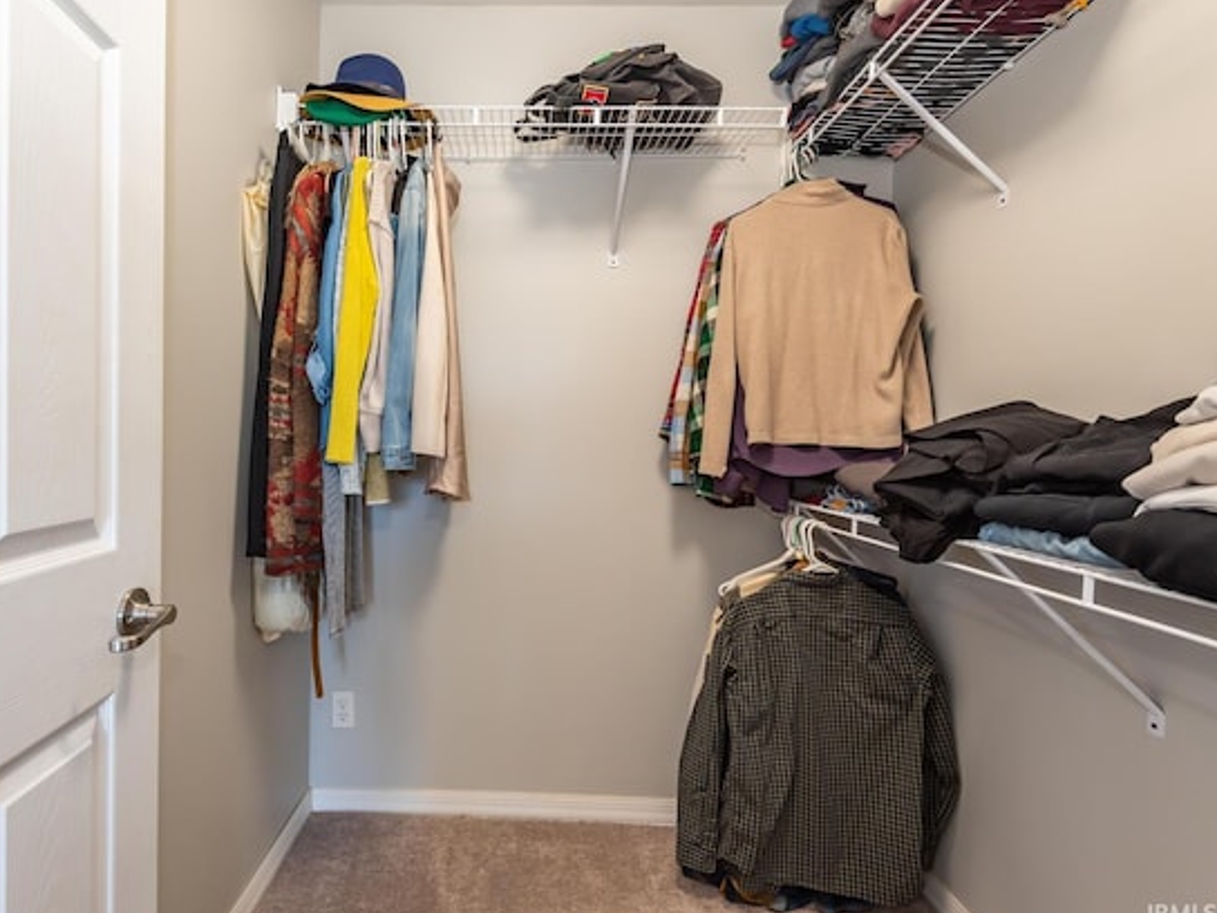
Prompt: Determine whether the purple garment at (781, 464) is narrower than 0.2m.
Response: nope

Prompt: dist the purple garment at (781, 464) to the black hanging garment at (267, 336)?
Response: 1.40m

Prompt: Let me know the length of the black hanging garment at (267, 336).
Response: 1.12m

